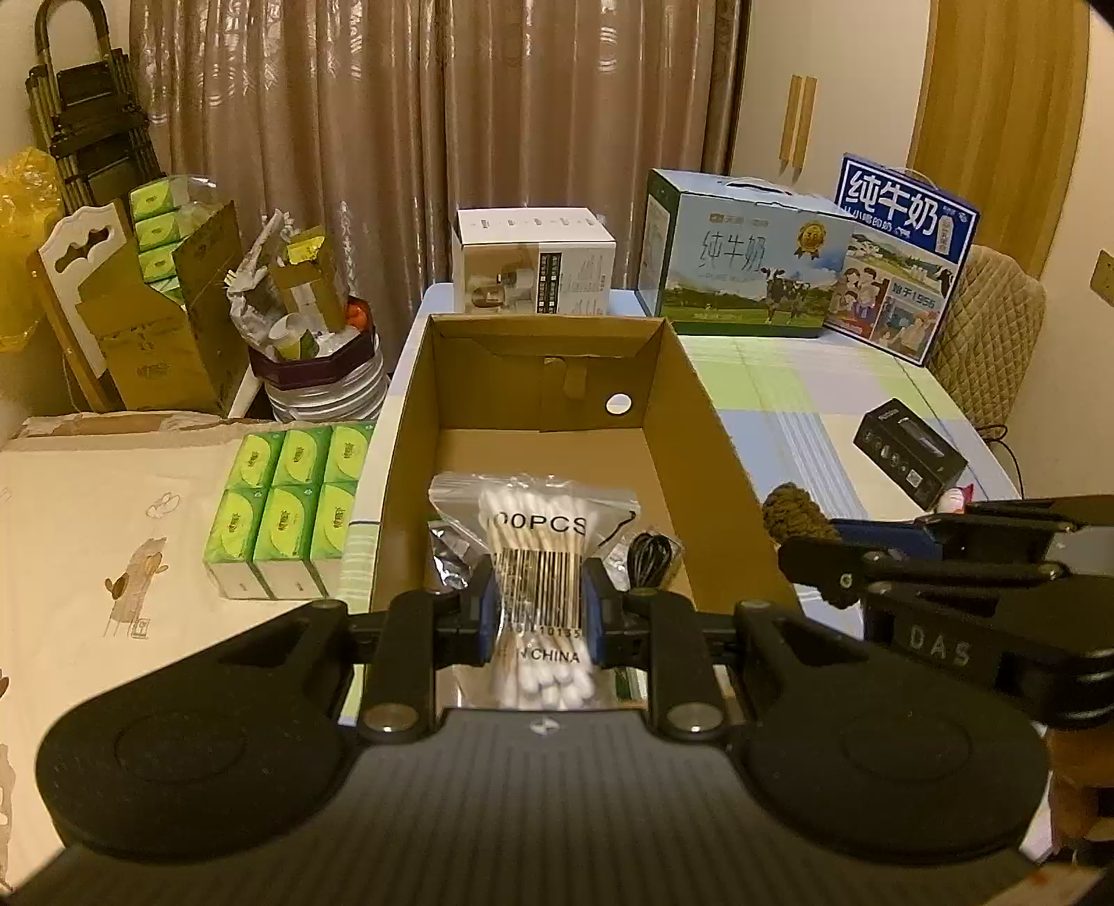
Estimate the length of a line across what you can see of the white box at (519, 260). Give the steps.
Real span ≈ 19.0 cm
Endpoints: (452, 260), (614, 260)
Span in the image = 614 − 452 = 162 px
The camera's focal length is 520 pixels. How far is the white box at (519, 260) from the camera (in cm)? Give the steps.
Distance from the camera = focal length × real span ÷ span in the image = 520 × 19.0 ÷ 162 = 61.0 cm
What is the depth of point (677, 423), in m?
0.423
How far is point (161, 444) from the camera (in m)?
0.853
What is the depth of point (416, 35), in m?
1.042
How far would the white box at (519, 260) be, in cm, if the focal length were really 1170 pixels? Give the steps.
Distance from the camera = focal length × real span ÷ span in the image = 1170 × 19.0 ÷ 162 = 137.2 cm
